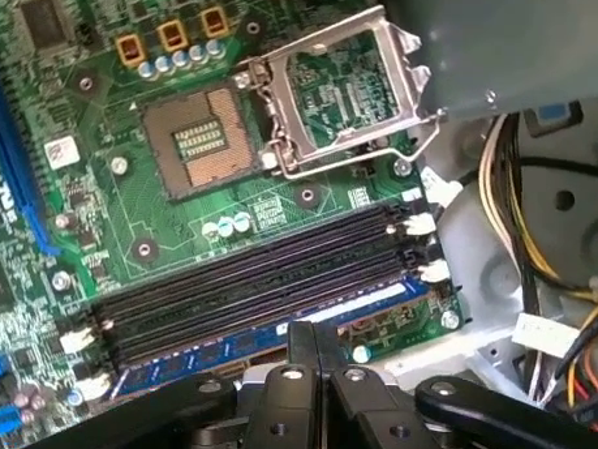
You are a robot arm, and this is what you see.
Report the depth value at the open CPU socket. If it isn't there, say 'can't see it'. Approximately 21.8 centimeters.
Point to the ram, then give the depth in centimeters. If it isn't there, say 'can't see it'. x=224, y=353, 20.5 centimeters
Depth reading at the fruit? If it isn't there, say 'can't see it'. can't see it
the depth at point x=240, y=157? The camera is 21.8 centimeters from point x=240, y=157.
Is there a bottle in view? no
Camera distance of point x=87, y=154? The depth is 21.5 centimeters.
